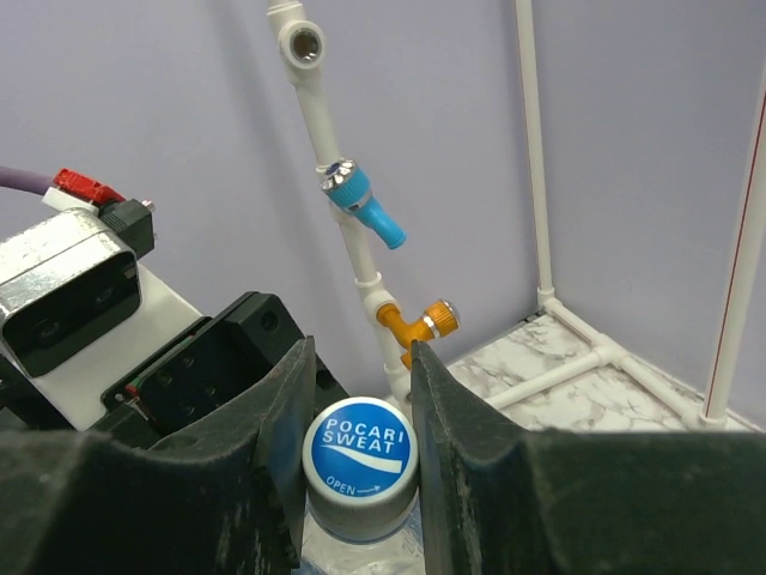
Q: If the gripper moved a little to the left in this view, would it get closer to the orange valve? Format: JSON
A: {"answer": "no"}
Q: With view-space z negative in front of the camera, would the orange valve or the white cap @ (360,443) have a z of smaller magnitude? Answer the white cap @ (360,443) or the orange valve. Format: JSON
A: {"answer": "the white cap"}
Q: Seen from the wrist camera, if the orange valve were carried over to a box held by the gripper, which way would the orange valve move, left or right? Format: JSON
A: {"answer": "left"}
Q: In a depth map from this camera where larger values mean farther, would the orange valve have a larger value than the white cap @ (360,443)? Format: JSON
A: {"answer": "yes"}
